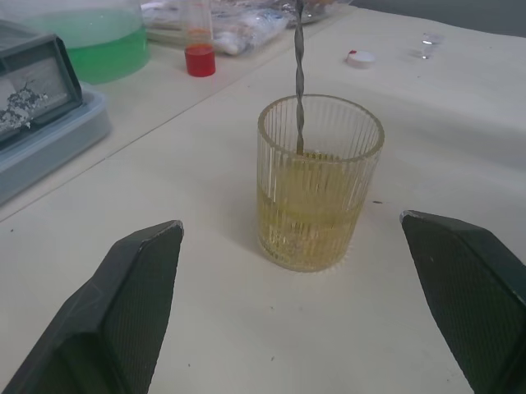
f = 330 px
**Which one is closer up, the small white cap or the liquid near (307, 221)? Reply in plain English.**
The closer one is the liquid.

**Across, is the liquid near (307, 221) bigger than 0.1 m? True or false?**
false

